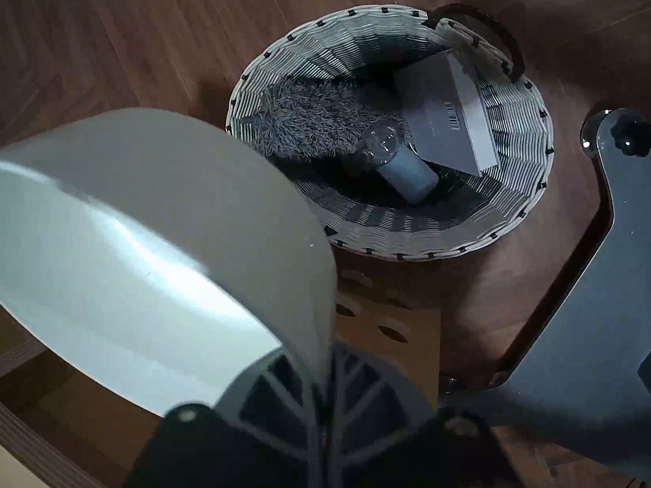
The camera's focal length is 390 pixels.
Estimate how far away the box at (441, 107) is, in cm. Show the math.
Physical span ≈ 16.1 cm
Edge pixels: (428, 56), (458, 170)
Span in pixels = √((458 − 428)² + (170 − 56)²) = 118 px
Depth = focal length × physical span / span in pixels = 390 × 16.1 / 118 = 53.2 cm
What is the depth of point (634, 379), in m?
0.678
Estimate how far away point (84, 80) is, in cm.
96.4
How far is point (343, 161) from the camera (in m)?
0.746
